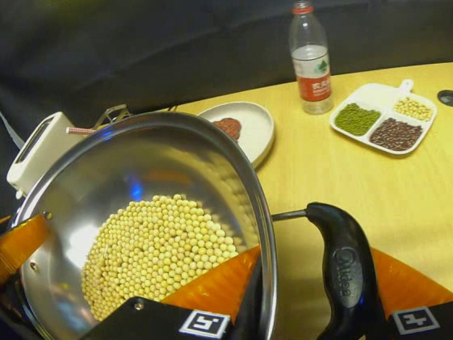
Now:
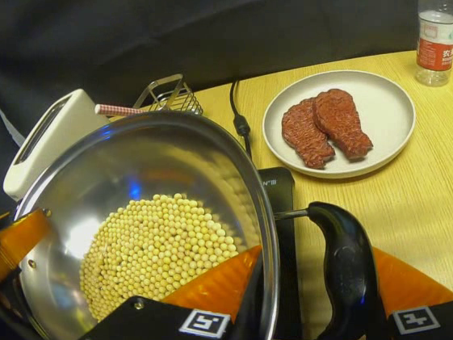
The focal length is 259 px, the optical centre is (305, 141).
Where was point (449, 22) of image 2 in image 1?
[313, 58]
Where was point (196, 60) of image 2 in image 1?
[145, 89]
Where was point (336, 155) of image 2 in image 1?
hidden
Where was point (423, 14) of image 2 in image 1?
[293, 52]
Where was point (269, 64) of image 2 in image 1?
[197, 92]
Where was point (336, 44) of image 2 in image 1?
[248, 75]
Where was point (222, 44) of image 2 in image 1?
[161, 76]
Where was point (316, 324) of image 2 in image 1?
hidden
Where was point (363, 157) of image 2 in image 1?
hidden
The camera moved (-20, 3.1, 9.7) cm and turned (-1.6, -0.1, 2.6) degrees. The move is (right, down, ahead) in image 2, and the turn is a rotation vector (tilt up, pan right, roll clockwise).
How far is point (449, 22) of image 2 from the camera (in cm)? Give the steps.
Match in image 1: (313, 58)
Lens distortion: too large to triangulate
Depth ≈ 29.6 cm
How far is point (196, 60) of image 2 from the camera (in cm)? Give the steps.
Match in image 1: (145, 89)
Lens distortion: too large to triangulate
Depth ≈ 45.4 cm
